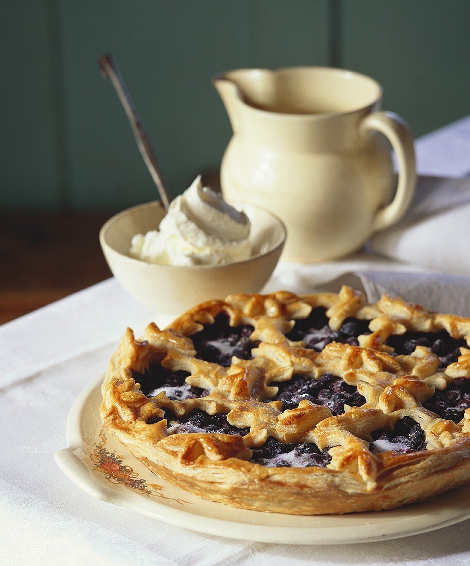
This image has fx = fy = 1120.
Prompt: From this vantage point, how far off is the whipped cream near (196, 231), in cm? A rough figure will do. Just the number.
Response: 77

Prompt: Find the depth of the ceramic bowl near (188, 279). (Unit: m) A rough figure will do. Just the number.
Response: 0.75

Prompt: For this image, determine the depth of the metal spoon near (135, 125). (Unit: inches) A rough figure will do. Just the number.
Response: 33

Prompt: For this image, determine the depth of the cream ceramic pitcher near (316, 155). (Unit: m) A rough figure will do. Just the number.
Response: 0.84

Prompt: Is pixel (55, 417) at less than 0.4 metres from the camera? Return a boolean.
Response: False

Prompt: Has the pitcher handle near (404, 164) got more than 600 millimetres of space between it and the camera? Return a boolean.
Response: True

